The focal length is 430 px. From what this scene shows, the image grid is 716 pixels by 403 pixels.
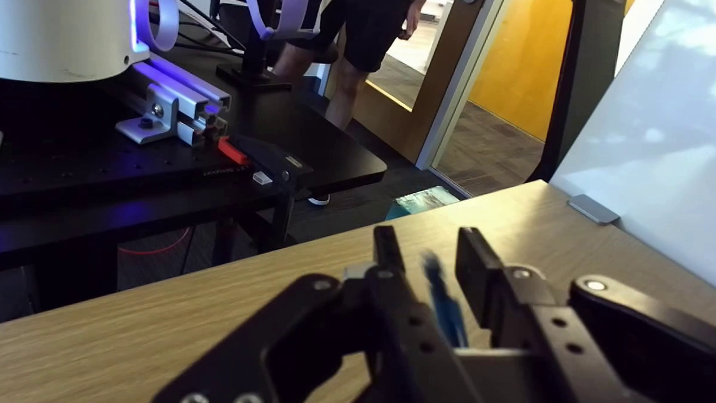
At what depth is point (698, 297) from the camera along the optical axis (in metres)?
0.499

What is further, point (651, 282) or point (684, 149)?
point (684, 149)

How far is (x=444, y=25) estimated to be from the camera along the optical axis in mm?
2109

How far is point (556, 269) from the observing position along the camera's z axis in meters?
0.451

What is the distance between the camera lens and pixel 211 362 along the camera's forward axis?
90mm

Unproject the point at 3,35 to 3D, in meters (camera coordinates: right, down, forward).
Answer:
(-0.245, -0.114, 0.298)

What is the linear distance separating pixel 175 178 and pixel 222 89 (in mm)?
239

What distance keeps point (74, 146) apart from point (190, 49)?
0.351 meters

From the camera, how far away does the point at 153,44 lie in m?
0.533

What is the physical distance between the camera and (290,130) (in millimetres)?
513

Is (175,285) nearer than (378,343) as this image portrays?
No

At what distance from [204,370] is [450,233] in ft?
1.241

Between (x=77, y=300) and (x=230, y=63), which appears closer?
(x=77, y=300)

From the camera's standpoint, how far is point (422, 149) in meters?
2.364

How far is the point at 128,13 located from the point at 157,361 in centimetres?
29.7

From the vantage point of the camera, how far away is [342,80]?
1.795 meters

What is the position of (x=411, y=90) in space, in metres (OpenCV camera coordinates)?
(0.335, -0.698, 2.747)
